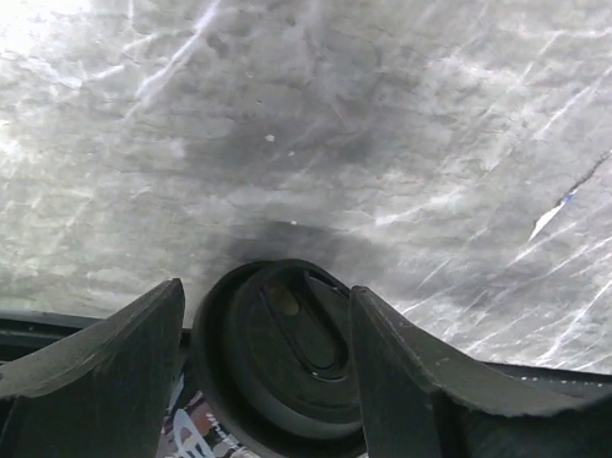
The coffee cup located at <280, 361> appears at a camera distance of 17cm.
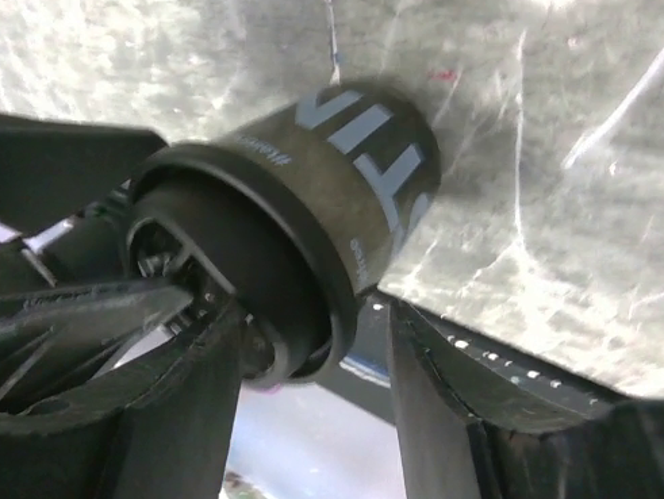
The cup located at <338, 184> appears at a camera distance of 16cm.
